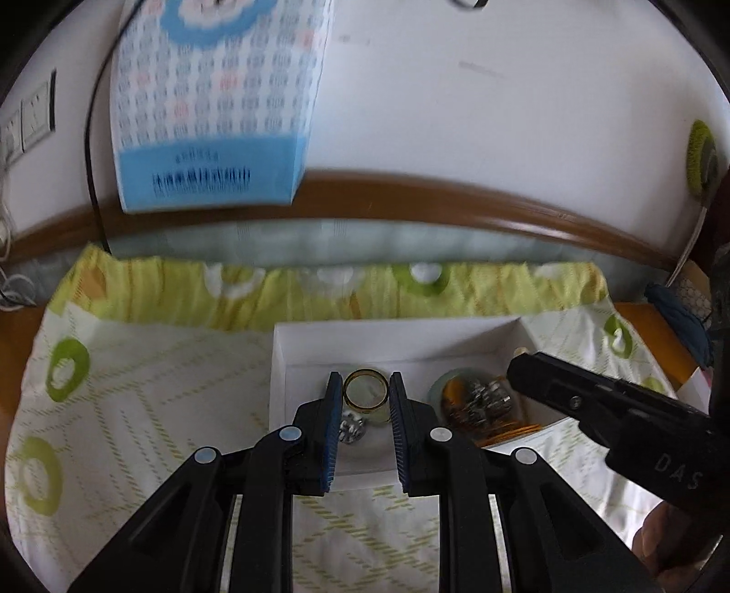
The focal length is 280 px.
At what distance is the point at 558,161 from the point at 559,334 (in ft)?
0.695

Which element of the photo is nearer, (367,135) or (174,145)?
(174,145)

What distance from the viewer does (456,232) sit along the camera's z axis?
306 mm

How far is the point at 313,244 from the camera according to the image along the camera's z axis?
280mm

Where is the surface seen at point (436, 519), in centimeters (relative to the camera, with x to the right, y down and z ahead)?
(4.2, 12.4, 12.9)

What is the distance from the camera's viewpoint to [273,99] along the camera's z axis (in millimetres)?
127

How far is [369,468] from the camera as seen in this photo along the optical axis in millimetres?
153

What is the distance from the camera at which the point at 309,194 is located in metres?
0.217

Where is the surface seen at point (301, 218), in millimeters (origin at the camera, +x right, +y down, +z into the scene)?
(-56, -80, 230)

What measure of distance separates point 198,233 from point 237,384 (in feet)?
0.534

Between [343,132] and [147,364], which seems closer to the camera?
[147,364]

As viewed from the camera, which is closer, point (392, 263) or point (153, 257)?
point (153, 257)

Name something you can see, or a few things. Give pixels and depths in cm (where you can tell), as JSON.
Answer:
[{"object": "gold ring", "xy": [365, 389]}, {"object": "white box", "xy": [387, 338], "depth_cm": 19.1}]

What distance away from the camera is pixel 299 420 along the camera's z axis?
3.51 inches

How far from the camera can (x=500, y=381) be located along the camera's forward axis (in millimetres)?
192

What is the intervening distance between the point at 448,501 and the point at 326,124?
0.876ft

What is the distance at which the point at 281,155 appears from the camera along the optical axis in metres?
0.155

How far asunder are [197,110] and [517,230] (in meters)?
0.311
